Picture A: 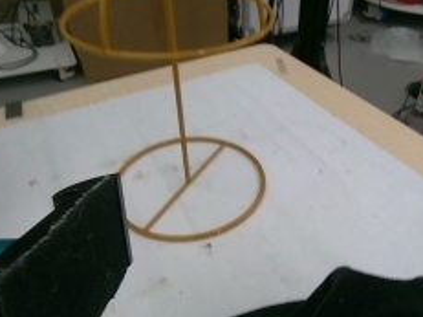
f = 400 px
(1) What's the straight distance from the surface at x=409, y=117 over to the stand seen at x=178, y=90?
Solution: 1609 millimetres
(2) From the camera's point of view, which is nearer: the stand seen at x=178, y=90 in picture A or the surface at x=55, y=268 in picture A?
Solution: the surface at x=55, y=268 in picture A
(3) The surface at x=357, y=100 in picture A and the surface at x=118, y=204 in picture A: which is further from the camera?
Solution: the surface at x=357, y=100 in picture A
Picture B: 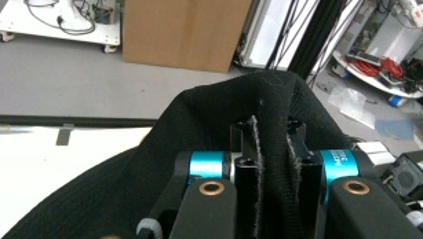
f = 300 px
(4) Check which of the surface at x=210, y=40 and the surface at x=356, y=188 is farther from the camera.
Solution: the surface at x=210, y=40
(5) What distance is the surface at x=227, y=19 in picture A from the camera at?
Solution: 2093 millimetres
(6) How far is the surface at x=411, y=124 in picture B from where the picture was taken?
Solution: 2417 millimetres
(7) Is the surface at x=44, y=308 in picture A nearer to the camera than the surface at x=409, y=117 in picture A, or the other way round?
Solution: the surface at x=44, y=308 in picture A
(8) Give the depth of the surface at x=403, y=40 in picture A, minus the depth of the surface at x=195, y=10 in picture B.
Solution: 455 millimetres
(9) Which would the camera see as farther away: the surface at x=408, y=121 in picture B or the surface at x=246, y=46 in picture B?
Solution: the surface at x=408, y=121 in picture B
